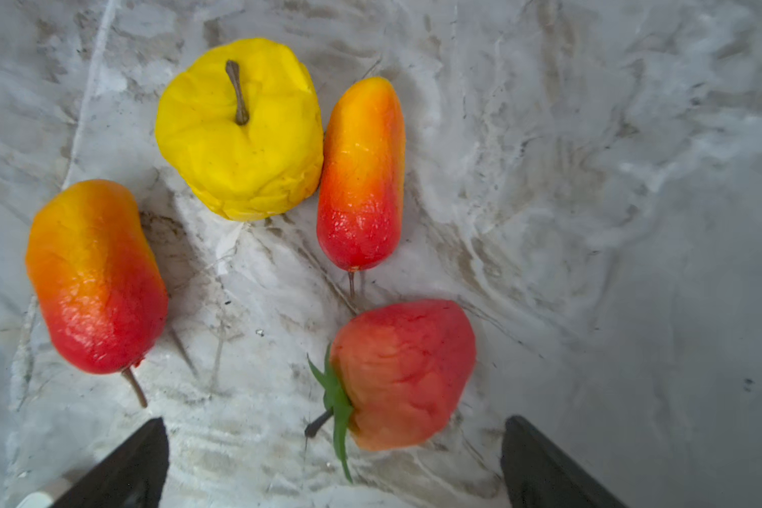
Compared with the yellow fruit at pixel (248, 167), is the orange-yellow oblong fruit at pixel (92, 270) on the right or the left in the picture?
Left.

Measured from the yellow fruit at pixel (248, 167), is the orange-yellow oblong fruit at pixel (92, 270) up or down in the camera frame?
Down.

